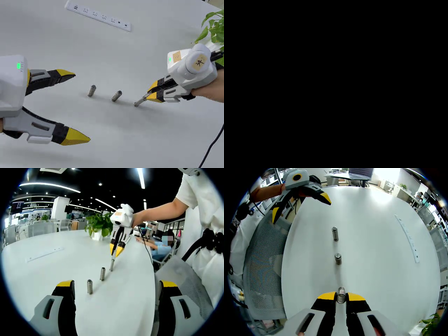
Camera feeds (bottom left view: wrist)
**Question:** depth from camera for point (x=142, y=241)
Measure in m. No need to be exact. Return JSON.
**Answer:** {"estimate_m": 1.14}

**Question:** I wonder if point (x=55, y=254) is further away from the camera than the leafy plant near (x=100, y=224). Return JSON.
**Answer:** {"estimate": false}

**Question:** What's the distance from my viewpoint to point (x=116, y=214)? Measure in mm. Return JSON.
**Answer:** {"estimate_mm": 229}

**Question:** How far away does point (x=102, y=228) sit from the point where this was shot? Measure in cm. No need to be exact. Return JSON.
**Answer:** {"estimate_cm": 67}

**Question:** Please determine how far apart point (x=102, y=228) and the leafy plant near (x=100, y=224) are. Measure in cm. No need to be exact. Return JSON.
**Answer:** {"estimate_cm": 4}

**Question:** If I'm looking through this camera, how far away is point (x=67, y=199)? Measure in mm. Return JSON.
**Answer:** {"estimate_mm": 3910}

